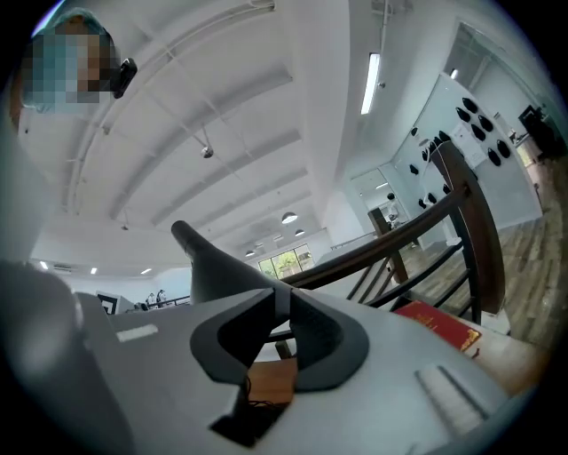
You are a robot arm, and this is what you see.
Question: How far off is point <262, 146> from whoever took this picture? Answer in m. No need to be exact.
Answer: approximately 3.2 m

Question: How big is the depth gap between point <157, 252> and point <346, 153>? Answer in m. No need to be exact.
Answer: approximately 2.2 m

Question: Let me know the depth of point <351, 268>. Answer in m. No need to be exact.
Answer: approximately 0.5 m

Question: How much distance lies between point <351, 129> and point <262, 146>, point to point? Answer in m. No need to be exact.
Answer: approximately 2.4 m

Question: Need the farther of point <351, 129> and point <185, 117> from the camera.
Answer: point <185, 117>

Question: Q: distance between point <351, 268> and point <185, 117>? Answer in m. No need to be exact.
Answer: approximately 3.1 m

Question: Estimate the real-world distance between point <346, 153> and point <308, 223>. Answer in m. No need to be exact.
Answer: approximately 5.4 m

